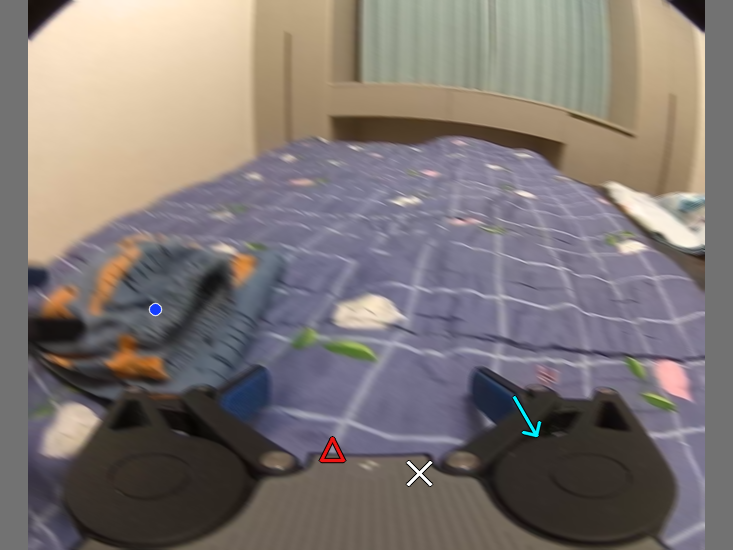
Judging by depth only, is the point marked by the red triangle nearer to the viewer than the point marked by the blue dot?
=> yes
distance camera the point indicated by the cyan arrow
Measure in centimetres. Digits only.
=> 7.0
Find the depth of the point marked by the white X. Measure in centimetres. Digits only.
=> 5.3
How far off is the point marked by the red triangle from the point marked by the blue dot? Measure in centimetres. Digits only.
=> 15.3
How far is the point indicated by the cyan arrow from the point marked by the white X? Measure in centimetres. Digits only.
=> 3.9
